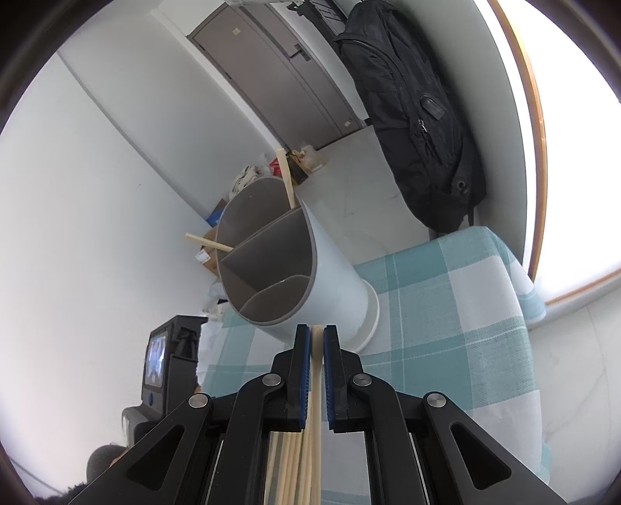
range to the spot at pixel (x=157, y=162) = 1099 millimeters.
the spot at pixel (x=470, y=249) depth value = 232 millimeters.
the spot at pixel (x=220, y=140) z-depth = 1628 millimeters.
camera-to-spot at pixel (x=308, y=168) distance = 1892 millimeters.
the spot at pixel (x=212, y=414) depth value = 62 millimeters.
